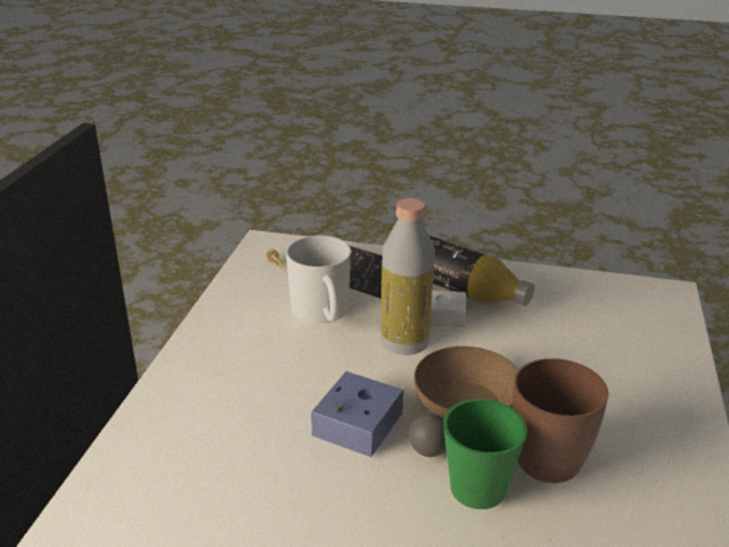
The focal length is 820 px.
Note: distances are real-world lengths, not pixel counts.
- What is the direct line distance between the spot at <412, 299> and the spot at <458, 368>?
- About 0.09 m.
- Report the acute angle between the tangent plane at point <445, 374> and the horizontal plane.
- About 47 degrees.
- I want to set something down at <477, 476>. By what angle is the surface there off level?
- About 82 degrees.
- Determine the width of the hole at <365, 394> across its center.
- About 0.02 m.
